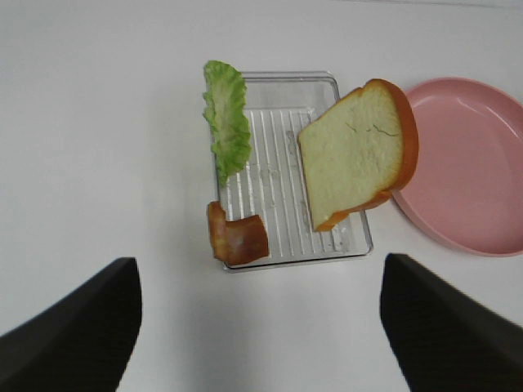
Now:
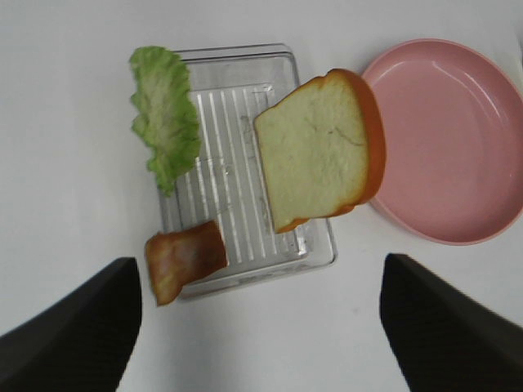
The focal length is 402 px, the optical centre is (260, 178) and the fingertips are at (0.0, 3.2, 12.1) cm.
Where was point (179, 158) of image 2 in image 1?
[232, 160]
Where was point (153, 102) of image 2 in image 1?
[216, 107]
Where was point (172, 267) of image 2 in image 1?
[224, 236]
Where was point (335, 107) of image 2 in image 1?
[373, 108]
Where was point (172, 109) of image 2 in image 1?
[230, 117]
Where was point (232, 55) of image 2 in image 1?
[283, 76]
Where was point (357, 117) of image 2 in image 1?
[393, 113]
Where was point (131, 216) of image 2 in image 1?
[187, 204]
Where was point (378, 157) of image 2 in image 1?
[412, 145]
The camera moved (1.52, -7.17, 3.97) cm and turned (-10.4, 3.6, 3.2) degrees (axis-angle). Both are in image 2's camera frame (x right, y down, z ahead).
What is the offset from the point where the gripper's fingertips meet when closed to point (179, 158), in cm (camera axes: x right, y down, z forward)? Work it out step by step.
Same point in image 1: (232, 160)
Lens distortion: small
Corrected for the turn = (232, 160) rotated by (10.4, -3.6, -3.2) degrees = (202, 87)
Shift in y = 87 − 158 = -71 px
Pixels from centre = 87 − 178 = -91 px
Depth = (focal length × move down − pixels from centre × move ahead) / shift = (402 × (-7.17) − (-91) × 3.97) / (-71) = (-2882.34 − (-361.27)) / (-71) = -2521.07 / (-71) = 35.5 cm
Right of the camera = (x − centre x) × depth / focal length = (179 − 260) × 35.5 / 402 = -7.2 cm
Down from the camera = (y − centre y) × depth / focal length = (158 − 178) × 35.5 / 402 = -1.8 cm
From the fingertips = (right, down, depth) − fingertips = (-7.2, -1.8, 35.5) − (0.0, 3.2, 12.1) = (-7.2, -5.0, 23.4) cm
Would the fingertips close on that exact spot? no
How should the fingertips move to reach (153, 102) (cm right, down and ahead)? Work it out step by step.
Same point in image 1: (216, 107)
Lens distortion: small
Corrected for the turn = (216, 107) rotated by (10.4, -3.6, -3.2) degrees = (181, 31)
Shift in y = 31 − 102 = -71 px
Pixels from centre = 31 − 178 = -147 px
Depth = (focal length × move down − pixels from centre × move ahead) / shift = (402 × (-7.17) − (-147) × 3.97) / (-71) = (-2882.34 − (-583.59)) / (-71) = -2298.75 / (-71) = 32.4 cm
Right of the camera = (x − centre x) × depth / focal length = (153 − 260) × 32.4 / 402 = -8.6 cm
Down from the camera = (y − centre y) × depth / focal length = (102 − 178) × 32.4 / 402 = -6.1 cm
From the fingertips = (right, down, depth) − fingertips = (-8.6, -6.1, 32.4) − (0.0, 3.2, 12.1) = (-8.6, -9.3, 20.3) cm
Would the fingertips close on that exact spot? no
